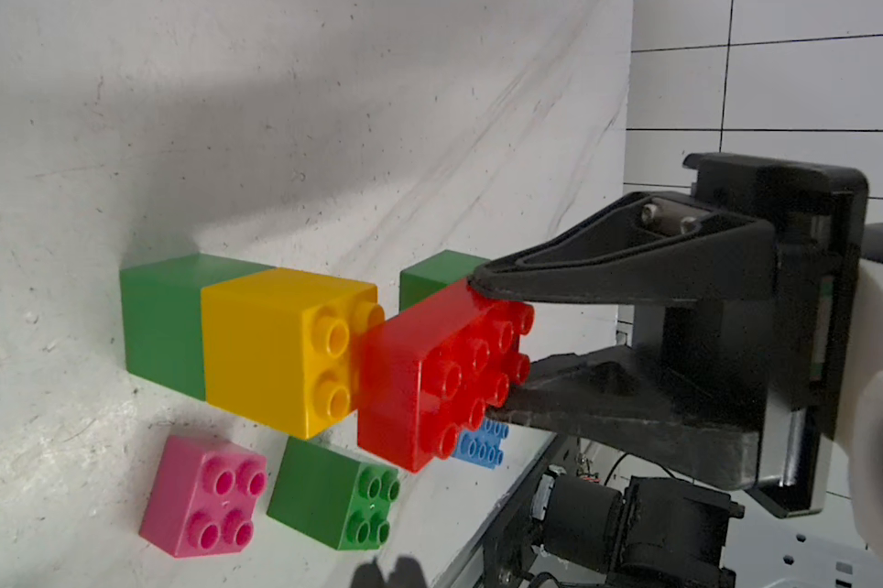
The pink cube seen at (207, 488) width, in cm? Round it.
4
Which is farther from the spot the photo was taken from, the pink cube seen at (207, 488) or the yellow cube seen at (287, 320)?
pink cube
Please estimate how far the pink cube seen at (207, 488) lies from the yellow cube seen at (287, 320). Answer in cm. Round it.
8
